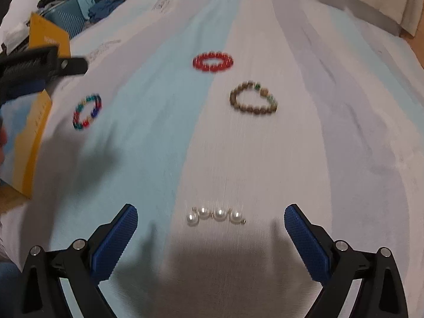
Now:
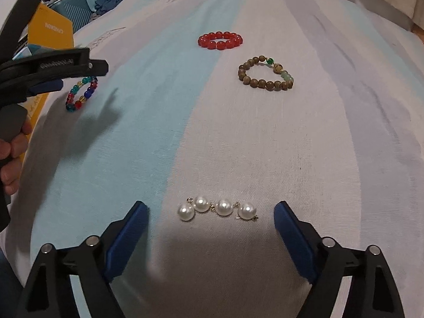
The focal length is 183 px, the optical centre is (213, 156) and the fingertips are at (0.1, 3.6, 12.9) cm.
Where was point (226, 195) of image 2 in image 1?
[221, 204]
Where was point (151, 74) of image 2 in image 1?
[151, 96]
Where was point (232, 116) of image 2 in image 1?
[225, 139]
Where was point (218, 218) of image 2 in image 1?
[216, 223]
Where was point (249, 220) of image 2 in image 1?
[238, 223]
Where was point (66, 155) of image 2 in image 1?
[78, 174]
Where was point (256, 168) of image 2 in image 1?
[245, 181]
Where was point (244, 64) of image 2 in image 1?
[235, 89]
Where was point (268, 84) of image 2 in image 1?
[255, 108]
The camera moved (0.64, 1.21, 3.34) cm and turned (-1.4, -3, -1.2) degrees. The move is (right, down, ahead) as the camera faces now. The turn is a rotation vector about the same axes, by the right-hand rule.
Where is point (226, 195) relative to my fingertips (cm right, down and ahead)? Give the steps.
Match in image 1: (221, 204)
Lens distortion: small
Corrected for the turn = (221, 204) rotated by (1.4, 3, 1.2) degrees = (230, 200)
Parallax in y = 200 − 195 = 5 px, too small to triangulate
Depth ≈ 11.9 cm
Right of the camera = (x − centre x) × depth / focal length = (226 − 213) × 11.9 / 183 = 0.8 cm
Down from the camera = (y − centre y) × depth / focal length = (195 − 156) × 11.9 / 183 = 2.5 cm
Offset = (right, down, depth) − fingertips = (0.8, 2.5, 11.9) − (0.1, 3.6, 12.9) = (0.7, -1.1, -1.0) cm
Is that point where the fingertips would close? maybe
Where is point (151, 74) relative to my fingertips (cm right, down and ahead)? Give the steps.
Match in image 1: (151, 96)
Lens distortion: too large to triangulate
Depth ≈ 20.3 cm
Right of the camera ≈ -7.7 cm
Down from the camera ≈ -10.2 cm
Offset = (right, down, depth) − fingertips = (-7.7, -10.2, 20.3) − (0.1, 3.6, 12.9) = (-7.8, -13.8, 7.4) cm
Is that point where the fingertips would close? no
